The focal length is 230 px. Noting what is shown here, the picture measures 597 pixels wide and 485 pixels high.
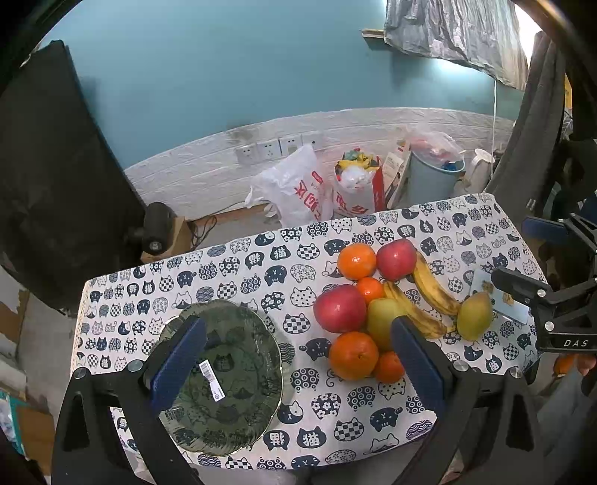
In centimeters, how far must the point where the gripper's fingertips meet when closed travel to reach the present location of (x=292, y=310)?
22.5

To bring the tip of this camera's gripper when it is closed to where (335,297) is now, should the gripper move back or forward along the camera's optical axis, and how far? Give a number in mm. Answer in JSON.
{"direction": "forward", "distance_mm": 165}

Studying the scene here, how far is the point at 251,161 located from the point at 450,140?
76.9cm

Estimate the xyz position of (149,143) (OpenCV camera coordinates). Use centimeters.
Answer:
(-57.3, -41.8, 67.6)

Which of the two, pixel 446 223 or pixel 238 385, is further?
pixel 446 223

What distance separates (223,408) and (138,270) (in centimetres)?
35.5

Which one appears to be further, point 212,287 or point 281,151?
point 281,151

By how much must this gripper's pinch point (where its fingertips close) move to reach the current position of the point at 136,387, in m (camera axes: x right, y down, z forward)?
(-0.056, 0.013, -0.076)

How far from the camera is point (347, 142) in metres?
0.828

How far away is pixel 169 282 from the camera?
425 millimetres

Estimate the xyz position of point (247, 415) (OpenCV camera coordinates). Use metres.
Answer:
(-0.072, 0.240, 0.268)

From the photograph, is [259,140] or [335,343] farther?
[259,140]

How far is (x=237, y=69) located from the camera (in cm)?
55.0

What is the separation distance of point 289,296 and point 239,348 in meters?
0.119

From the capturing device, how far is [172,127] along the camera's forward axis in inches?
25.99

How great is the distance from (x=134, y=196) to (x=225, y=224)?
1.506ft

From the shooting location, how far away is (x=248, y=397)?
28.7 centimetres

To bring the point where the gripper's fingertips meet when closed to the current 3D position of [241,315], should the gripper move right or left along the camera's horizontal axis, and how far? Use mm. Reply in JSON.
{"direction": "left", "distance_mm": 86}

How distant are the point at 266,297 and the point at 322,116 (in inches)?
27.24

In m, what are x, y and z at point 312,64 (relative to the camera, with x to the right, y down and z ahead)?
(0.050, -0.619, 0.569)

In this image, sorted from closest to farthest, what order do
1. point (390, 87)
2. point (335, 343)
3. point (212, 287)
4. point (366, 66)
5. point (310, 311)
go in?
point (335, 343)
point (310, 311)
point (212, 287)
point (366, 66)
point (390, 87)

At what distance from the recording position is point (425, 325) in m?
0.295

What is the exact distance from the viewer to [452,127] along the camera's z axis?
77.4 cm

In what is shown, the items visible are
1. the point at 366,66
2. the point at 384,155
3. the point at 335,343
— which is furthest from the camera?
the point at 384,155

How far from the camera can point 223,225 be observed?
1.023 metres

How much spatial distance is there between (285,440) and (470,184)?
1244 mm

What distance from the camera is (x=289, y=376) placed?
28.8cm
